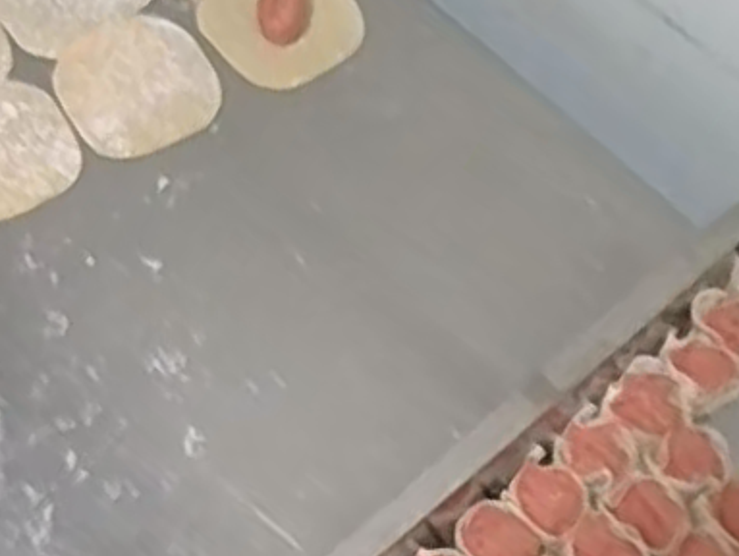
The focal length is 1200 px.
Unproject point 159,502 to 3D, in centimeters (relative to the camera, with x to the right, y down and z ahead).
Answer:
(-9.0, 9.6, 51.4)

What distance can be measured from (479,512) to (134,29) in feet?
0.996

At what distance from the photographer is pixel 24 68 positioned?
0.598 meters

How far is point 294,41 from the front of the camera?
0.621 meters

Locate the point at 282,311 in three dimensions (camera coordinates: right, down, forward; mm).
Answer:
(-40, 15, 552)

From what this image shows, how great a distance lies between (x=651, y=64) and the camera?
0.605 metres

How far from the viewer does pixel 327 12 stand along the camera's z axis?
62.8 centimetres

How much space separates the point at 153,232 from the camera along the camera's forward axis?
56.5 cm

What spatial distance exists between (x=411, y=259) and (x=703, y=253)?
127mm

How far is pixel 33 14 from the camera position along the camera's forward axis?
0.614m

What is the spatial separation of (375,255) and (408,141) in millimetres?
69

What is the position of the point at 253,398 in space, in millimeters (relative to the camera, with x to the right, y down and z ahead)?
(-52, 53, 534)

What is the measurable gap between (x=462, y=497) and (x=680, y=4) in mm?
255

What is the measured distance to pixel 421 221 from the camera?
58.2 cm

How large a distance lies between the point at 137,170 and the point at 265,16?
0.361ft

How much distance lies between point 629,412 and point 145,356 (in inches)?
8.28

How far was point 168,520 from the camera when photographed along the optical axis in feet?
1.679

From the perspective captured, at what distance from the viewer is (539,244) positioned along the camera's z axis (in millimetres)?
577
